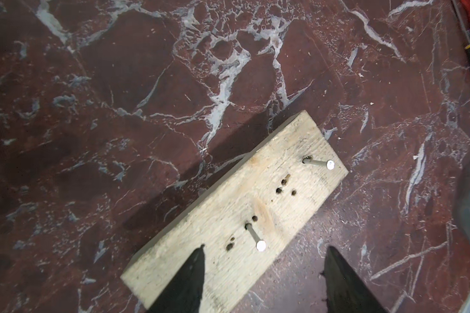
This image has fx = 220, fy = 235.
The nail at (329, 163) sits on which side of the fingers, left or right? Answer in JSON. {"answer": "right"}
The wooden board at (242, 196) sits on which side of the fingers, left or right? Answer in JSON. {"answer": "left"}
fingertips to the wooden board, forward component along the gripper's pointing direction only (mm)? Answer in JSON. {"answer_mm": 83}
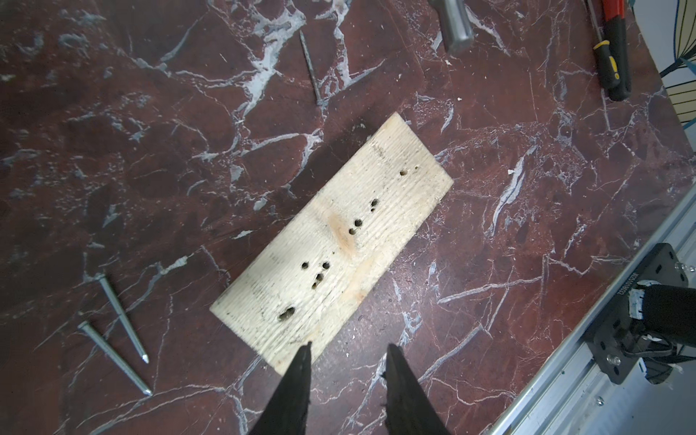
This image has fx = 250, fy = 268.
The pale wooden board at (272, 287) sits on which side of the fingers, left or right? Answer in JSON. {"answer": "left"}
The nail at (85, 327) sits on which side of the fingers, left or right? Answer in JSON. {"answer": "left"}
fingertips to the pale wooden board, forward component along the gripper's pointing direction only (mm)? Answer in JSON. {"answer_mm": 71}
